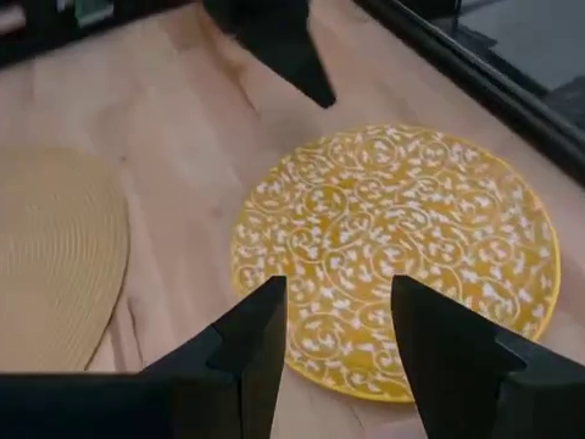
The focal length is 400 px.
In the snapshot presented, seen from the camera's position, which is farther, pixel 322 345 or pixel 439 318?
pixel 322 345

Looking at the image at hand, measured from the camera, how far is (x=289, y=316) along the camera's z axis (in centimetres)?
25.8

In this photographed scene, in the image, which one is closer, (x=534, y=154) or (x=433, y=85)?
(x=534, y=154)

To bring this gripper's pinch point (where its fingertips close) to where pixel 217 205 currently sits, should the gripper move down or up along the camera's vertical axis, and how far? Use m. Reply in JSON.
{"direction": "up", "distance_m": 0.031}

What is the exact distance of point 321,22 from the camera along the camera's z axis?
0.48 metres

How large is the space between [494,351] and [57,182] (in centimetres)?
42.3

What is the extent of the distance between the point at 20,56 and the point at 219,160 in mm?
391

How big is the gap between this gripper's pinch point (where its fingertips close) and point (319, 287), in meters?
0.17

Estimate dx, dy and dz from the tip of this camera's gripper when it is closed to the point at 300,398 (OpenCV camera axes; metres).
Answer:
(-0.008, 0.089, 0.129)

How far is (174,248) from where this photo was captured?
32.0cm

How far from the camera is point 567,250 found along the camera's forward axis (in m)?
0.26

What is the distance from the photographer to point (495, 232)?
10.92 inches

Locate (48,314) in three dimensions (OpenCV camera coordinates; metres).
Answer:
(-0.187, 0.072, 0.304)

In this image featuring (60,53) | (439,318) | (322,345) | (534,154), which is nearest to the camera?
(439,318)

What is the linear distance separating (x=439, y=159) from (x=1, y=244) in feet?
1.26

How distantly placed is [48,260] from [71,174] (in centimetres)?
9.9

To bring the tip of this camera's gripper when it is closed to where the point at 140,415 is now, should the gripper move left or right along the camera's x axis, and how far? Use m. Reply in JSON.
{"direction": "left", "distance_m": 0.026}

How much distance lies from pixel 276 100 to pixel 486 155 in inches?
8.31

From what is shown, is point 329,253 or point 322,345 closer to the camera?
point 322,345

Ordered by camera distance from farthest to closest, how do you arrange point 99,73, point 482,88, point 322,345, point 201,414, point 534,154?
point 99,73
point 482,88
point 534,154
point 322,345
point 201,414

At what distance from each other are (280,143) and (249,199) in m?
0.09

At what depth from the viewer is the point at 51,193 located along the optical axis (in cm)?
38.3

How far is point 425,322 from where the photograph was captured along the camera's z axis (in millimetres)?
81

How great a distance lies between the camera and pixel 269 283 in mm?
100

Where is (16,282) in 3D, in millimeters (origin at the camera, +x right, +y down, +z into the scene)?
(-228, 52, 327)

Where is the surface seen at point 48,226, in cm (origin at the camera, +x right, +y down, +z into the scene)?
(-22.0, 0.6, 35.7)

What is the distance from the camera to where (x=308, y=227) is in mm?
301
